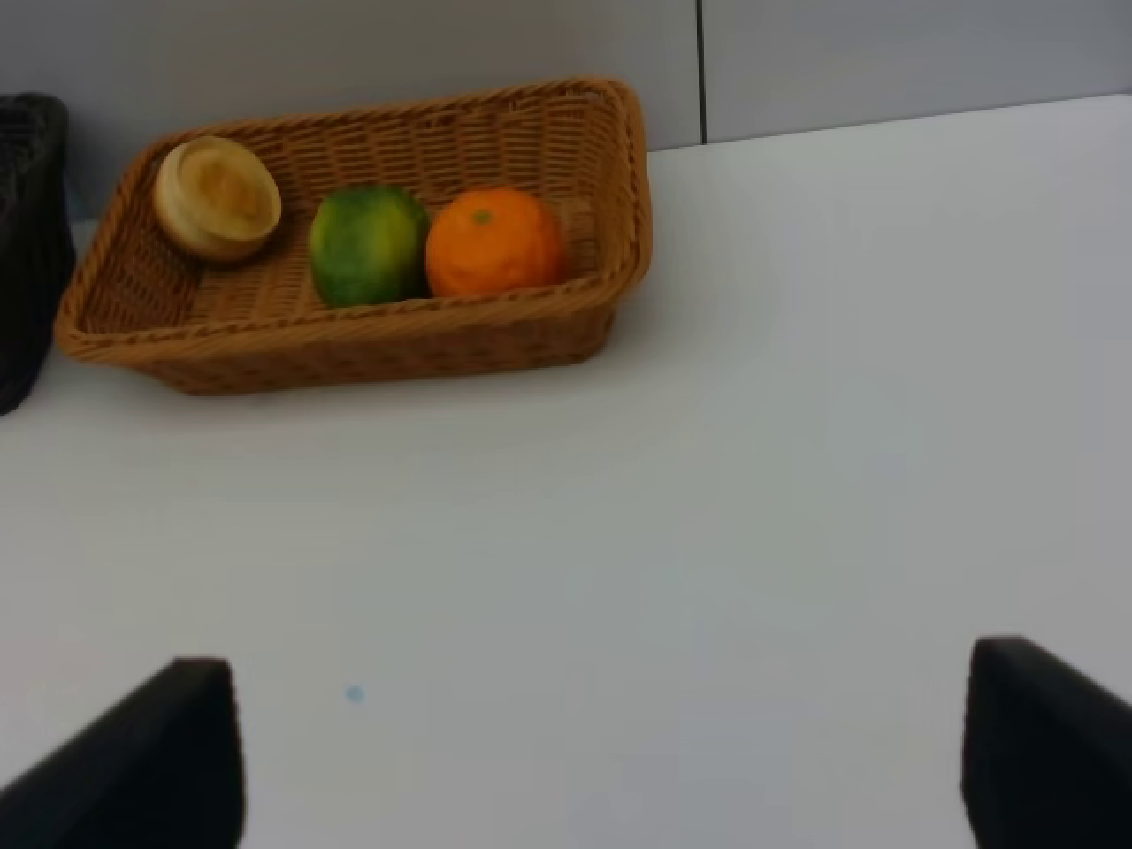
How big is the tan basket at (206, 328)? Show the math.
Actual size ≈ 30.1 cm
Edges: (77, 274), (650, 212)
Size in pixels = √((650 − 77)² + (274 − 212)²) = 576 px
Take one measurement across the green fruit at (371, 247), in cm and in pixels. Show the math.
Actual size ≈ 5.8 cm
Edges: (310, 247), (423, 247)
Size in pixels = 423 − 310 = 113 px
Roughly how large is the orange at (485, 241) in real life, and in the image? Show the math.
Actual size ≈ 6.8 cm
Edges: (427, 246), (561, 235)
Size in pixels = √((561 − 427)² + (246 − 235)²) = 134 px
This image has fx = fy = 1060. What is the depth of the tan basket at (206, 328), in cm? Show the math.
Depth = focal length × actual size ÷ size in pixels = 1060 × 30.1 ÷ 576 = 55.4 cm
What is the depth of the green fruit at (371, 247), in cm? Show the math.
Depth = focal length × actual size ÷ size in pixels = 1060 × 5.8 ÷ 113 = 54.4 cm
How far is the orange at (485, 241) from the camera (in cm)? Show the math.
Depth = focal length × actual size ÷ size in pixels = 1060 × 6.8 ÷ 134 = 53.8 cm
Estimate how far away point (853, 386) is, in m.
0.519
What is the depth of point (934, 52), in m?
0.629
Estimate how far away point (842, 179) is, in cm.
63.2
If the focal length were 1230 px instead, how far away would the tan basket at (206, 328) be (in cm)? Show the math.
Depth = focal length × actual size ÷ size in pixels = 1230 × 30.1 ÷ 576 = 64.3 cm
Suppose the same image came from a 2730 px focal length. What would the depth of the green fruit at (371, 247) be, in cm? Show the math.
Depth = focal length × actual size ÷ size in pixels = 2730 × 5.8 ÷ 113 = 140.1 cm
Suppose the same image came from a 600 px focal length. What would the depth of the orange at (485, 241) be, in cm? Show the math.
Depth = focal length × actual size ÷ size in pixels = 600 × 6.8 ÷ 134 = 30.4 cm
